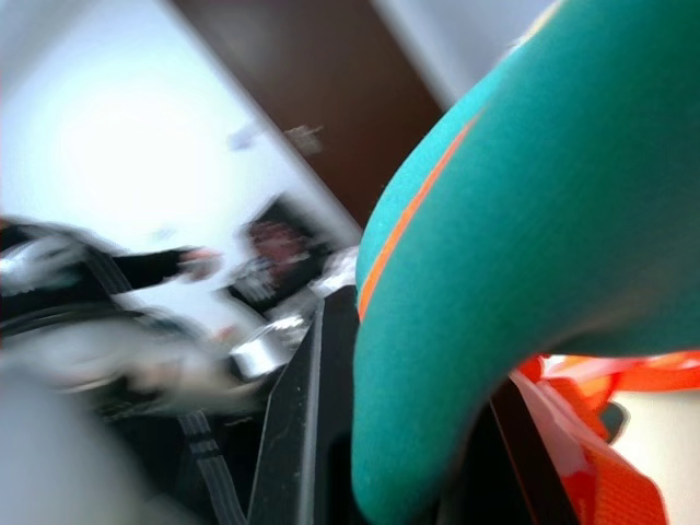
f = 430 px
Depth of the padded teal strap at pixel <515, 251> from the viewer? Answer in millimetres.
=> 49 mm
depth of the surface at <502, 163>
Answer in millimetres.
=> 48 mm
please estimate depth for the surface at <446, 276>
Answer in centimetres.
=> 5.0 cm
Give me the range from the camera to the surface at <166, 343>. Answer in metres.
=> 0.332 m
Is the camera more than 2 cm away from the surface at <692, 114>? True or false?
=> true
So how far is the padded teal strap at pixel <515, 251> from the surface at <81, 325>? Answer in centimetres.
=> 30.2 cm
